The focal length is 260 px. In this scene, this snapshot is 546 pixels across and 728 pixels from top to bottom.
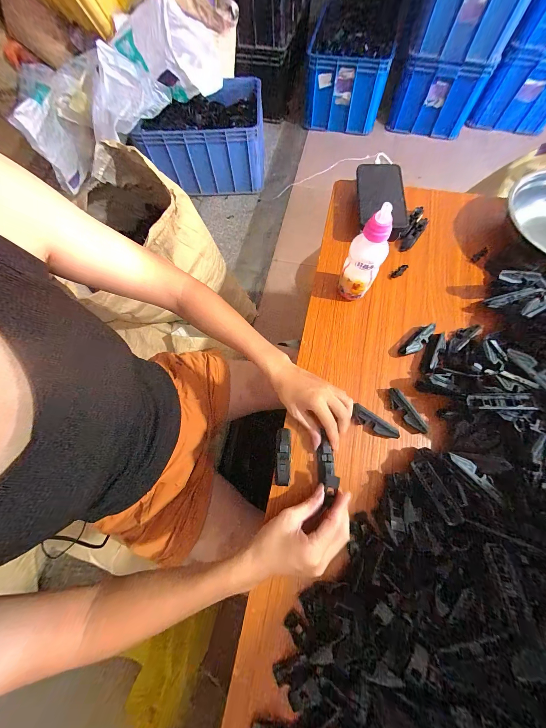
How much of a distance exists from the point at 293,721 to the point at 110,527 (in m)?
0.377

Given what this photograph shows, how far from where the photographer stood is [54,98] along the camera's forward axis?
1281 mm

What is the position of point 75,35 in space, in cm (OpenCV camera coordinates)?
(-111.1, -185.3, 143.2)

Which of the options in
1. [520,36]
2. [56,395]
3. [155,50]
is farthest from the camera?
[520,36]

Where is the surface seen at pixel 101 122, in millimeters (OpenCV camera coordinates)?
(-802, -1130, 1193)

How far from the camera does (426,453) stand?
34.2cm

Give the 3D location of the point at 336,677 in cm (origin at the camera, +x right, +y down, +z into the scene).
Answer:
(6.6, 32.3, 27.1)

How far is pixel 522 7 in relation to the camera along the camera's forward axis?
106.5 cm

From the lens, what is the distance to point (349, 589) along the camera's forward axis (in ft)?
0.974

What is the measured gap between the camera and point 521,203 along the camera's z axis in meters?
0.470

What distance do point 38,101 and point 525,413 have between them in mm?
2213

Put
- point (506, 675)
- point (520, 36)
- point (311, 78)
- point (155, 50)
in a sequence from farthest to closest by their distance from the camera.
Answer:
point (311, 78) → point (520, 36) → point (155, 50) → point (506, 675)

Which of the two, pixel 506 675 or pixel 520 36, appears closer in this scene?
pixel 506 675

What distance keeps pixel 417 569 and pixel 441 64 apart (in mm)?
2162

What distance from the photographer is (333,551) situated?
28.1 cm

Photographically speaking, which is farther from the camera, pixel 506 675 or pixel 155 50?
pixel 155 50

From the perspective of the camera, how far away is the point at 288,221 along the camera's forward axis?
145.8 cm

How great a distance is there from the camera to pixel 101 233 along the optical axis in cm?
26.2

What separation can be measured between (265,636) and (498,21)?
2.219 meters

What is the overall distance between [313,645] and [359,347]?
0.374 metres

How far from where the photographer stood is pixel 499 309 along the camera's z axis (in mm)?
403

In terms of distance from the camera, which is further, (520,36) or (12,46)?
(12,46)

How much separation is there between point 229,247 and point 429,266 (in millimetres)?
1117
